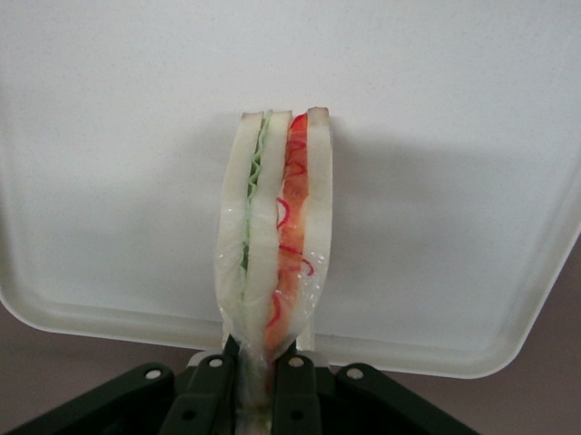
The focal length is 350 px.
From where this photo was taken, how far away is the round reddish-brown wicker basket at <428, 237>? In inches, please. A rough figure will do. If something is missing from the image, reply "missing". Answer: missing
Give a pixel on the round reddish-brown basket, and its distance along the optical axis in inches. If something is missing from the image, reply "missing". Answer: missing
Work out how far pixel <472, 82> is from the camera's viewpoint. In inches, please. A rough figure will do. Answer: 8
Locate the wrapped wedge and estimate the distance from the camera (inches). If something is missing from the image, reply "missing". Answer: <277, 245>, 5 inches
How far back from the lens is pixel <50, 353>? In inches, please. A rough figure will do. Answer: 11
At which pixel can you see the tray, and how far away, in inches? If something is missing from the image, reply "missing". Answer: <436, 181>, 9 inches
